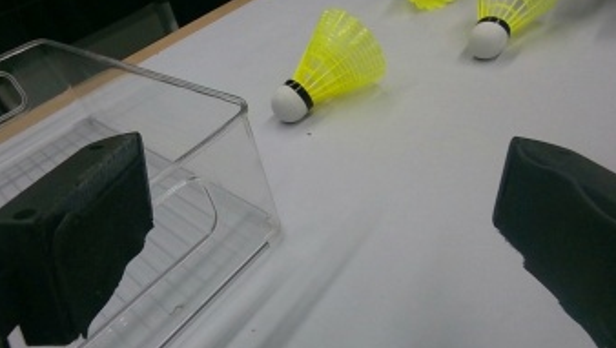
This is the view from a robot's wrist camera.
> Can you tell how far point column 316, row 330 is from the camera, in centimetres? Just the number.
16.7
> Give me the depth of point column 319, row 144. Give it in centimetres. Just the number.
26.4
> How far does point column 174, row 305 lie from the point of view of this shot, in centimetres? Just the number.
18.6
> Who's closer to the camera, point column 66, row 50 or point column 194, row 252?
point column 194, row 252
